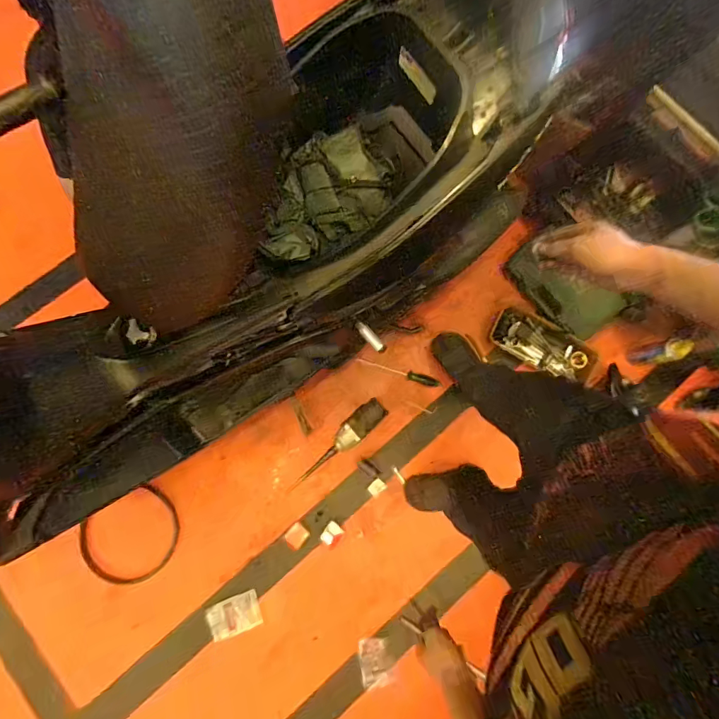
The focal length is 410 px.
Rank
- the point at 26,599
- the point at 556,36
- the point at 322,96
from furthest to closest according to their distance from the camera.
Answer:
the point at 26,599, the point at 322,96, the point at 556,36

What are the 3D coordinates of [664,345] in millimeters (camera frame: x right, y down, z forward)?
(912, -44, 1205)

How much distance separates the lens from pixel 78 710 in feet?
4.055

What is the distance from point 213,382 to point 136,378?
0.180 metres

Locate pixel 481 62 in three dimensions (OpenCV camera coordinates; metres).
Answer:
(0.204, -0.497, 0.657)

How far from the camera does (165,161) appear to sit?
0.797m

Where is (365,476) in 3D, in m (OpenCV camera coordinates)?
(0.019, 0.372, 1.344)

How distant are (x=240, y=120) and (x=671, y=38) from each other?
39.79 inches

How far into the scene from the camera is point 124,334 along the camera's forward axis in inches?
33.50

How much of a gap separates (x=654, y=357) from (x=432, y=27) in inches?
44.36

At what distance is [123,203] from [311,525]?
1010 millimetres

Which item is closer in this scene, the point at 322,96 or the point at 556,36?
the point at 556,36

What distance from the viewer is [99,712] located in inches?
50.14

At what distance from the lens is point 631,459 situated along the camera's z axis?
16.91 inches

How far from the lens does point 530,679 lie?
0.817 ft

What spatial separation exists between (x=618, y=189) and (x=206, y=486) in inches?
64.47

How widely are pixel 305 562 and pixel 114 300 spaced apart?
957 mm

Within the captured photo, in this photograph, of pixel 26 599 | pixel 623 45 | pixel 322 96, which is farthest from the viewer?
pixel 26 599

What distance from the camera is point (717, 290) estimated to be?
0.378 meters

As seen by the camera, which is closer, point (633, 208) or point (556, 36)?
point (556, 36)

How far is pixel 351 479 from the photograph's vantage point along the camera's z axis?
134.2 cm

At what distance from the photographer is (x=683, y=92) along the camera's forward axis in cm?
91.7

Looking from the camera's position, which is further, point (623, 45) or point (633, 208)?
point (633, 208)
